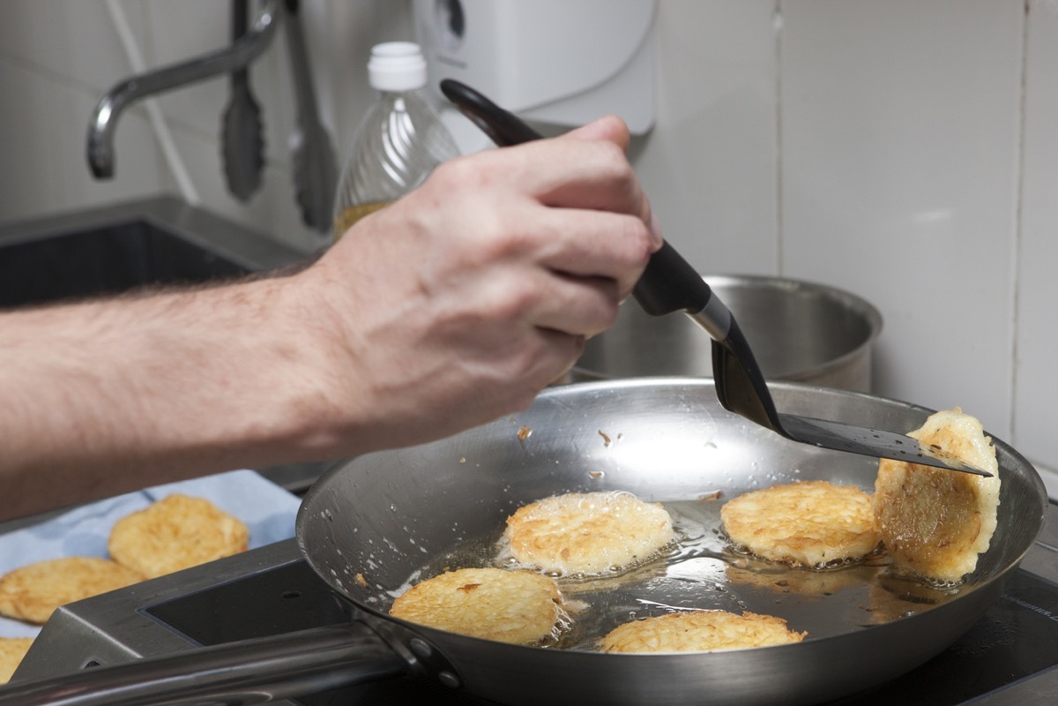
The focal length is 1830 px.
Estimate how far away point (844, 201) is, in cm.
107.2
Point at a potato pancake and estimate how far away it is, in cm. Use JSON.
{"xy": [698, 632], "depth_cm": 76.9}
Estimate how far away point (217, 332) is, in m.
0.69
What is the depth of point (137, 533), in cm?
105.6
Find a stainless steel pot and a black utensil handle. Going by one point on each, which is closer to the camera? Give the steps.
Stainless steel pot: at (768, 327), depth ≈ 110.5 cm
Black utensil handle: at (663, 263), depth ≈ 74.6 cm
Depths: 74.6 < 110.5
Closer to the camera: black utensil handle
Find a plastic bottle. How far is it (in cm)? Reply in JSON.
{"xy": [391, 137], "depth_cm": 122.6}
